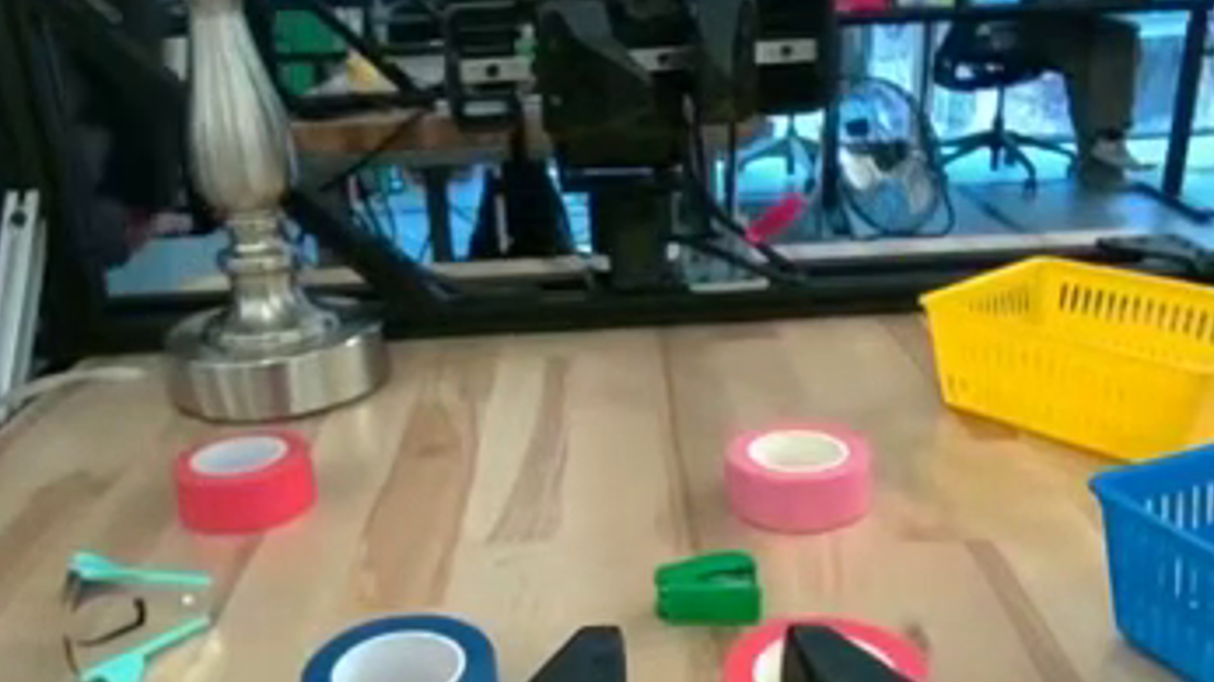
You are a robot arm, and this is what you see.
[INFO] required jaw opening for the red roll at pixel 243,477 (meters): 0.06
[INFO] the pink-red tape roll at pixel 802,463 width estimate (meters): 0.06
[INFO] the pink-red tape roll at pixel 802,463 camera range (meters): 0.49
